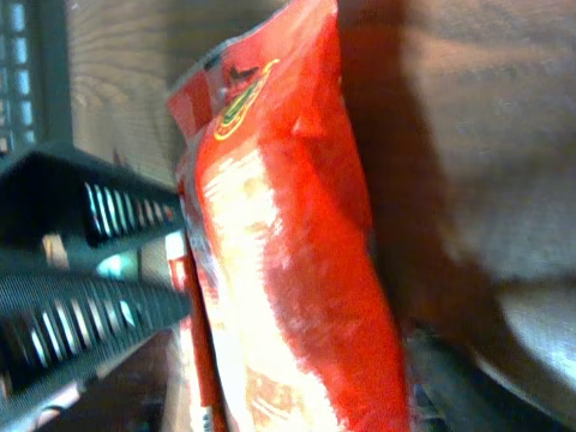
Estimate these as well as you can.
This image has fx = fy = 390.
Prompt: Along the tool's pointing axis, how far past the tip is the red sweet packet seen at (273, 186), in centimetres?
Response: 1.2 cm more.

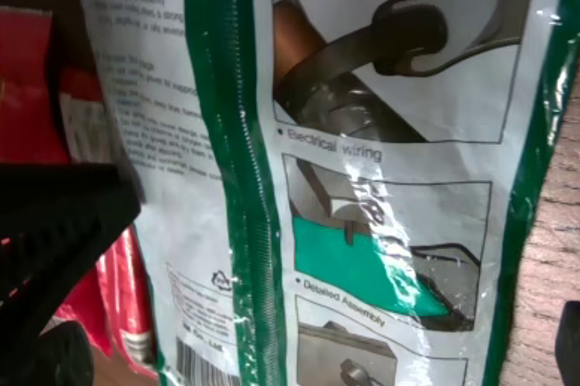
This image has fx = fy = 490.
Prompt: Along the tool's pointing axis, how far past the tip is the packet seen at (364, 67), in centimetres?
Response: 3.9 cm more.

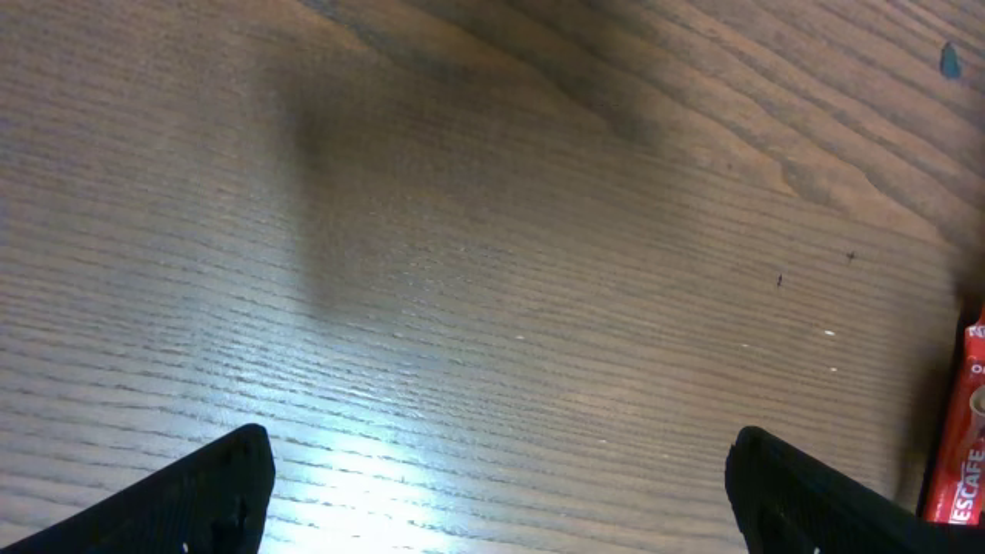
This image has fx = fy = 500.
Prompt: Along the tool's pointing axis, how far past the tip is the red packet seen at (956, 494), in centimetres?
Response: 9.9 cm more.

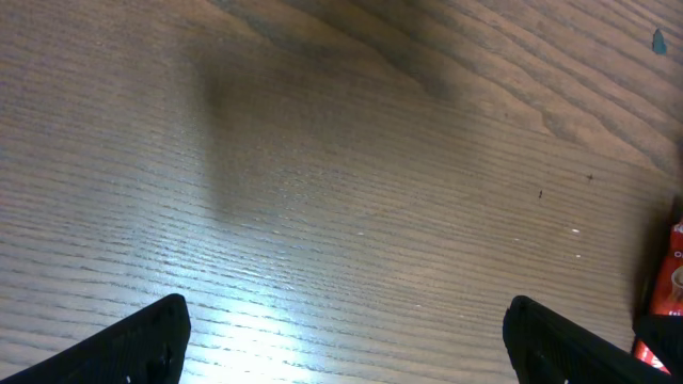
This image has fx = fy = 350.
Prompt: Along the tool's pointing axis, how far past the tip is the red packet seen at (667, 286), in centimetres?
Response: 11.5 cm more.

